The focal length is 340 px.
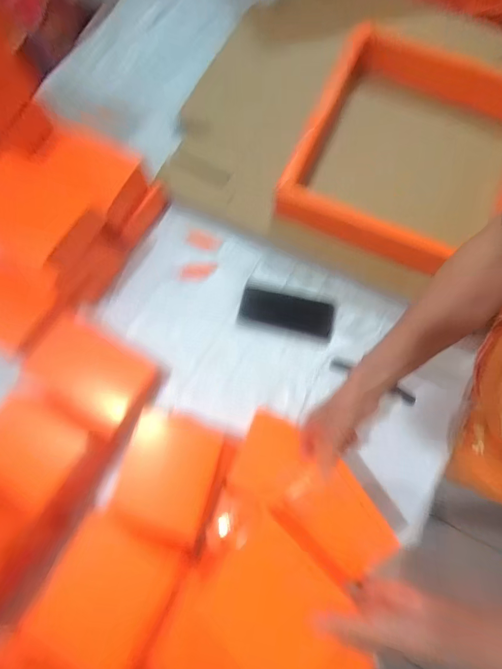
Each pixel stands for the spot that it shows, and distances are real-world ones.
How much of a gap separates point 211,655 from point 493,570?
354 mm

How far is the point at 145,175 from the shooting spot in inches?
22.59

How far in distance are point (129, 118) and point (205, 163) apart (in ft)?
1.568

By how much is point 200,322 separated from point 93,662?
1.395 feet

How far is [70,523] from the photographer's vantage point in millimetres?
425

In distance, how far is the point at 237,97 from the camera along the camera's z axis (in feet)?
2.390

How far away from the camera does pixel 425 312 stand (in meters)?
0.337

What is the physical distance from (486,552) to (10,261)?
763mm

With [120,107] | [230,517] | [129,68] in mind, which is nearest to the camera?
[230,517]

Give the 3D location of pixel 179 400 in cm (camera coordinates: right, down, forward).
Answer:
(-11.3, 10.4, 52.9)

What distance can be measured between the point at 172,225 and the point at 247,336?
23.7 cm

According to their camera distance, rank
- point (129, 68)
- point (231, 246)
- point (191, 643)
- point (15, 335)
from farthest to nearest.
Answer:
point (129, 68) > point (231, 246) > point (15, 335) > point (191, 643)

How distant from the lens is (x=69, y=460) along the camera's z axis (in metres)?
0.467

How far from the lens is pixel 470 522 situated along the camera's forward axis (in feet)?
1.518

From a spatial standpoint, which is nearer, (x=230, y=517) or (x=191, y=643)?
(x=191, y=643)

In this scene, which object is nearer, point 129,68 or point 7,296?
point 7,296

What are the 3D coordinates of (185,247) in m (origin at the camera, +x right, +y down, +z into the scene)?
(-0.116, -0.153, 0.596)

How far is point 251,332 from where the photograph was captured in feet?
1.887

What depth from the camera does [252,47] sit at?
0.643 meters

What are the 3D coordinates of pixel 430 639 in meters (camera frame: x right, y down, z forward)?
(0.157, 0.266, 0.294)

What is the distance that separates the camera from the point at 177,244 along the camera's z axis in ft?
1.950

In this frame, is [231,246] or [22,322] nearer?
[22,322]

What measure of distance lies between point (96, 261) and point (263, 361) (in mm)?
315
